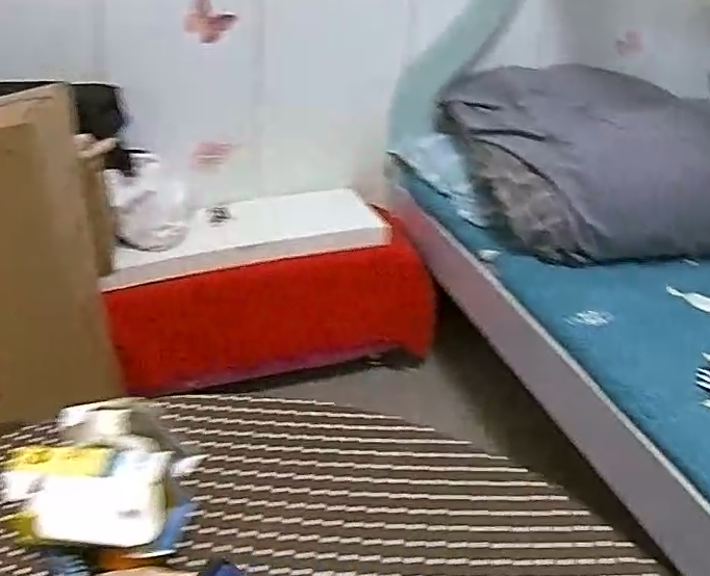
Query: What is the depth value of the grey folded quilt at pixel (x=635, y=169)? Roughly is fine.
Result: About 1.2 m from the camera.
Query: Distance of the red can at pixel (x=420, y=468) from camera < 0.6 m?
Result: I don't see any red can in this image.
